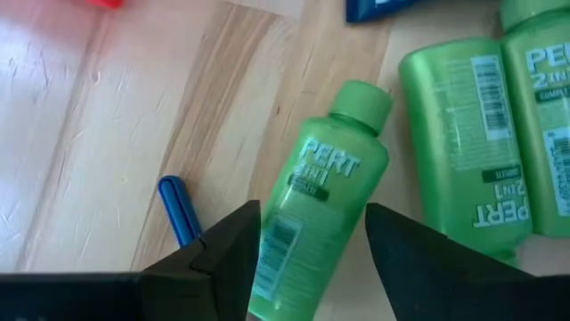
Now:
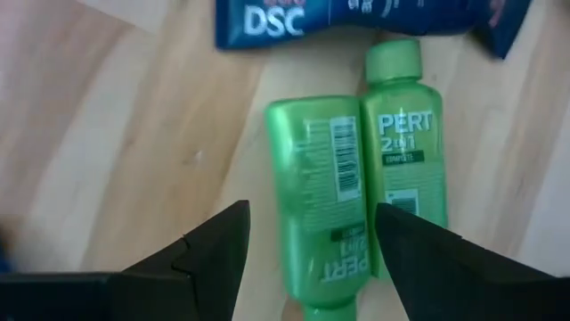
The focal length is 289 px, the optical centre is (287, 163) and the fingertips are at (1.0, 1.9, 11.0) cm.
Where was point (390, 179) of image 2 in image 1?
[548, 117]
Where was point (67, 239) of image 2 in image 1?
[231, 192]
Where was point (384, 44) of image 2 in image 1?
out of view
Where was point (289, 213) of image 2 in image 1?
[434, 153]
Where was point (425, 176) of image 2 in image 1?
out of view
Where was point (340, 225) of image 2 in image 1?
[492, 165]
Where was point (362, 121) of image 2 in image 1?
[504, 62]
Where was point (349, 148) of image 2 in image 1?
[494, 87]
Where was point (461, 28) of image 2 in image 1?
out of view
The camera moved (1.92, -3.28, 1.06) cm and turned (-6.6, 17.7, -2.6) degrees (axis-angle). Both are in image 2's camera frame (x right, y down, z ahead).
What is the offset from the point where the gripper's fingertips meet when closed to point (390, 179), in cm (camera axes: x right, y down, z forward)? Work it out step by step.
Match in image 1: (548, 117)
Lens distortion: small
Without the rotation = (548, 117) rotated by (6.6, -17.7, 2.6) degrees = (423, 102)
Disparity in y = 102 − 179 = -77 px
Pixels from centre = 102 − 163 = -61 px
Depth = (focal length × move down − pixels from centre × move ahead) ÷ disparity = (289 × (-3.28) − (-61) × 1.06) ÷ (-77) = (-947.92 − (-64.66)) ÷ (-77) = -883.26 ÷ (-77) = 11.5 cm
Right of the camera = (x − centre x) × depth ÷ focal length = (390 − 287) × 11.5 ÷ 289 = 4.1 cm
Down from the camera = (y − centre y) × depth ÷ focal length = (179 − 163) × 11.5 ÷ 289 = 0.6 cm
From the fingertips = (right, down, depth) − fingertips = (4.1, 0.6, 11.5) − (1.0, 1.9, 11.0) = (3.1, -1.3, 0.5) cm
Would closing now pinch that exact spot? maybe
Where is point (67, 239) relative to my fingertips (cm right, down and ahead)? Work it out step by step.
Match in image 1: (231, 192)
Lens distortion: small
Without the rotation = (231, 192) rotated by (6.6, -17.7, 2.6) degrees = (129, 155)
Disparity in y = 155 − 239 = -84 px
Pixels from centre = 155 − 163 = -8 px
Depth = (focal length × move down − pixels from centre × move ahead) ÷ disparity = (289 × (-3.28) − (-8) × 1.06) ÷ (-84) = (-947.92 − (-8.48)) ÷ (-84) = -939.44 ÷ (-84) = 11.2 cm
Right of the camera = (x − centre x) × depth ÷ focal length = (67 − 287) × 11.2 ÷ 289 = -8.5 cm
Down from the camera = (y − centre y) × depth ÷ focal length = (239 − 163) × 11.2 ÷ 289 = 2.9 cm
From the fingertips = (right, down, depth) − fingertips = (-8.5, 2.9, 11.2) − (1.0, 1.9, 11.0) = (-9.5, 1.0, 0.2) cm
Would closing now pinch that exact spot? no
